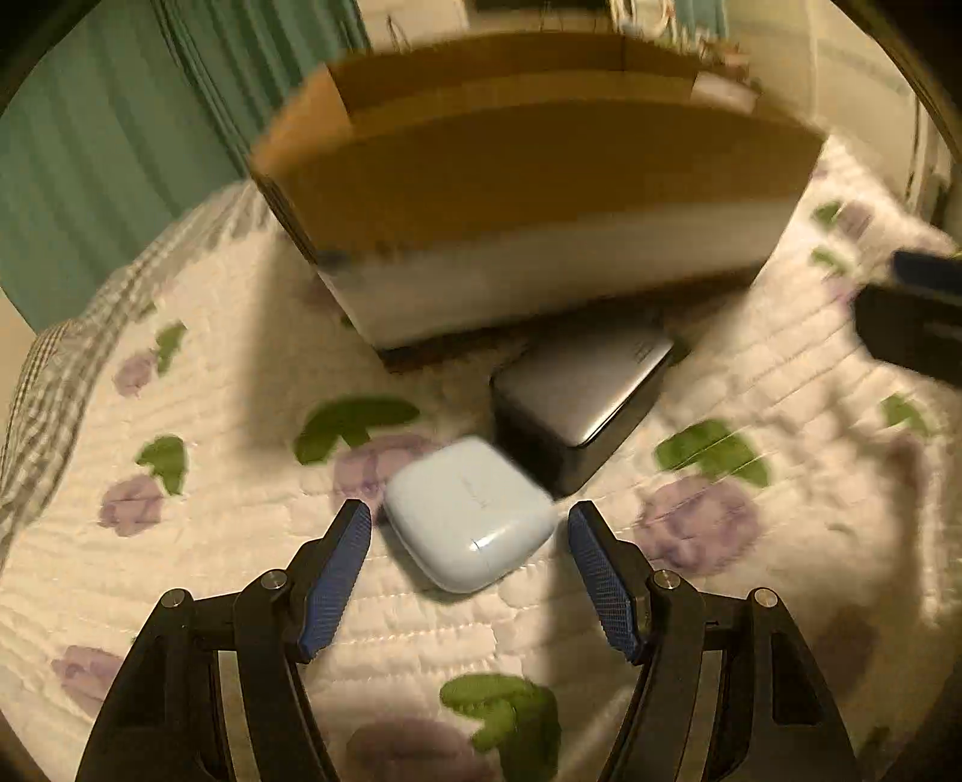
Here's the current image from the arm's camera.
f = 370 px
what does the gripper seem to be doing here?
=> It seems to be lining up to grasp the small pale rounded case between its jaws.
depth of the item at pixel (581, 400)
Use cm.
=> 10.9
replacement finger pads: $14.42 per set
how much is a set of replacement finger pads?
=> A set costs $14.42.
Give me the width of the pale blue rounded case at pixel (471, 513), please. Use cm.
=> 4.2
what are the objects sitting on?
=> a white quilted floral bedspread
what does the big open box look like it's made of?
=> It looks like it's made of cardboard.
